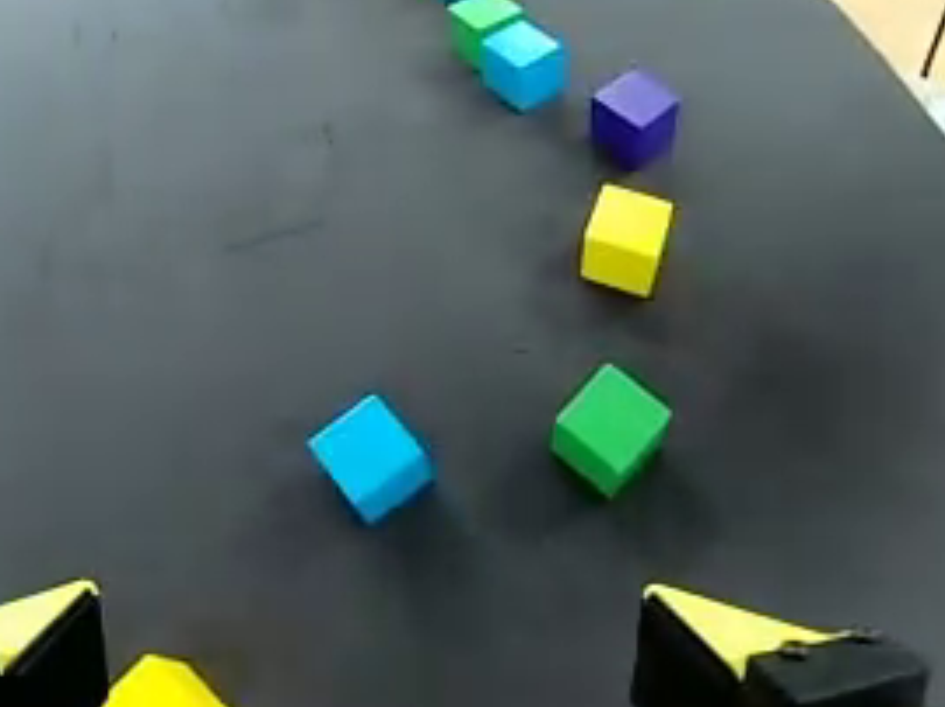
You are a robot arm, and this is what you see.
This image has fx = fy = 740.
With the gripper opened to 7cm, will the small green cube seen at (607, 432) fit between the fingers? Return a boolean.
True
